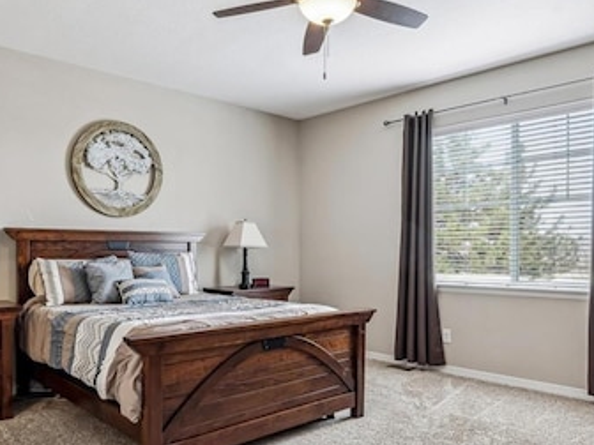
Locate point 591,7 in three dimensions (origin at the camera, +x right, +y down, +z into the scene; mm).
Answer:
(1820, -1322, 3419)

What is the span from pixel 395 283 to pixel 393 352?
2.19 feet

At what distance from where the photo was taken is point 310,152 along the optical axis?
19.7ft

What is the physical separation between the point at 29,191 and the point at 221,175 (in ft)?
6.22

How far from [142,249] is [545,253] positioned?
3.35 metres

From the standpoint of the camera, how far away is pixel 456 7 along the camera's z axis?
3385mm

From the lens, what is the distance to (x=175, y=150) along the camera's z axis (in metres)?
4.95

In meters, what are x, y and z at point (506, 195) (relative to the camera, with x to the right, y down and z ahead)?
(1.73, -0.21, 4.44)

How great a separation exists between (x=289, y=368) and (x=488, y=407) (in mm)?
1591

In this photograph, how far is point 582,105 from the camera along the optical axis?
13.3ft

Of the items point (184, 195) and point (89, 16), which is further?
point (184, 195)

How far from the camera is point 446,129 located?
15.8 feet

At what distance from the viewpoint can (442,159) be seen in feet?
16.0

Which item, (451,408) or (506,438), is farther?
(451,408)

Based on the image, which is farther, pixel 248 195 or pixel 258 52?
pixel 248 195

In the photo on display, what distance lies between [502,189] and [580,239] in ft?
2.39

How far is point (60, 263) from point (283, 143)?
2949mm

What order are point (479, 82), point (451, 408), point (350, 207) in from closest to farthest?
point (451, 408)
point (479, 82)
point (350, 207)

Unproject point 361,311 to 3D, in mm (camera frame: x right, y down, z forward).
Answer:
(414, 588, 3378)

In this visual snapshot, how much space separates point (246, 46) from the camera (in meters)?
3.95

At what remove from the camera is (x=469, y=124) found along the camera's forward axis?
4.67m

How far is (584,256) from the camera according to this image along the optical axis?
3998mm

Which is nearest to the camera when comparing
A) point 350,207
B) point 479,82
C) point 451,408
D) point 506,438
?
point 506,438
